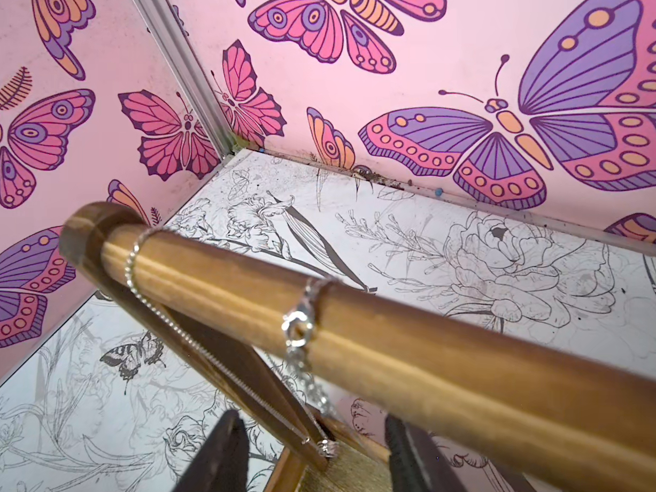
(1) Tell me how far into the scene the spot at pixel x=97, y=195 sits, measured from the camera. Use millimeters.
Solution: 516mm.
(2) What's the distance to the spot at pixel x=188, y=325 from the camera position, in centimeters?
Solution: 13.1cm.
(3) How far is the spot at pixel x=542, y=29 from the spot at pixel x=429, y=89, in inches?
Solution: 4.3in.
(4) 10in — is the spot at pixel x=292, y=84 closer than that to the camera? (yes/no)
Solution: No.
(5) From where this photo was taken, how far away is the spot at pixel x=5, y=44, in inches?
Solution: 15.3in.
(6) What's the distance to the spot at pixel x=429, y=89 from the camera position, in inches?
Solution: 14.2in.
